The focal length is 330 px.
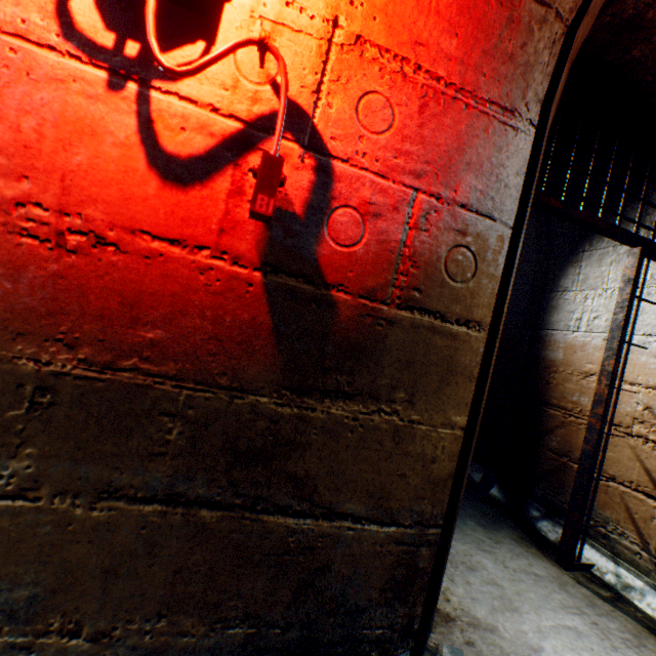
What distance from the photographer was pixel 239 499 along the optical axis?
2.85 feet

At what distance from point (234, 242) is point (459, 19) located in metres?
0.92

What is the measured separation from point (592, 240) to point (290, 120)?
2.89 meters

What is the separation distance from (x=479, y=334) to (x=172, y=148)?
1.00 meters

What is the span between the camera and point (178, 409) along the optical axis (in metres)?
0.82

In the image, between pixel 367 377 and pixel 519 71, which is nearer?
pixel 367 377

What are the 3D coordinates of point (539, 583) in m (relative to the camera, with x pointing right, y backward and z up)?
(1.23, -1.90, -1.48)

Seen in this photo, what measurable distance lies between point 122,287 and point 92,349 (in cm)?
16

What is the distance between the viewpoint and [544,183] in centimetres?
191

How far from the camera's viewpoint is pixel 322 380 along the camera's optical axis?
2.98 feet

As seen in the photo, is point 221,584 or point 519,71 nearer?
point 221,584

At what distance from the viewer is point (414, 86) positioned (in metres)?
0.93

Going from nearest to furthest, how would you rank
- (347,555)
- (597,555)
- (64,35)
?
(64,35) < (347,555) < (597,555)

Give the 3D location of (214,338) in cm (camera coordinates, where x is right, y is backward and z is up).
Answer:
(-29, -83, -3)

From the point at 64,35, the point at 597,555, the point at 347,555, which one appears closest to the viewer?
the point at 64,35

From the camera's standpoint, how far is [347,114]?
887mm

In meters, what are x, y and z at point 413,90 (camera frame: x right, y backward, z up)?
(0.24, -0.93, 0.67)

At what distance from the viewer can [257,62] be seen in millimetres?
822

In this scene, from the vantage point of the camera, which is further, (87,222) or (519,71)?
(519,71)

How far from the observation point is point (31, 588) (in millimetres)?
760

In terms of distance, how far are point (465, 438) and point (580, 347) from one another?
2.20 m

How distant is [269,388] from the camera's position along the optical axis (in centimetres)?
87

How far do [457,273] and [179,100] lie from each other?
0.86 meters
